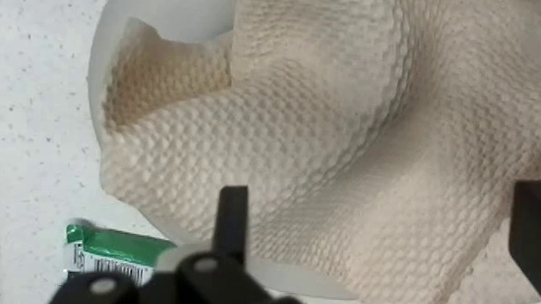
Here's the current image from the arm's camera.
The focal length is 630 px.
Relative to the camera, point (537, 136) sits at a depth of 18.0 cm.
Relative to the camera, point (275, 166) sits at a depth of 18.6 cm.
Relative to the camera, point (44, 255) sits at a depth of 43.5 cm.
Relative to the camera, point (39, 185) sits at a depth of 39.6 cm.
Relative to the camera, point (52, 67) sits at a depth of 34.2 cm.
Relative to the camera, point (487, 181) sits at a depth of 18.2 cm.
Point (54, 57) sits 33.8 cm from the camera.
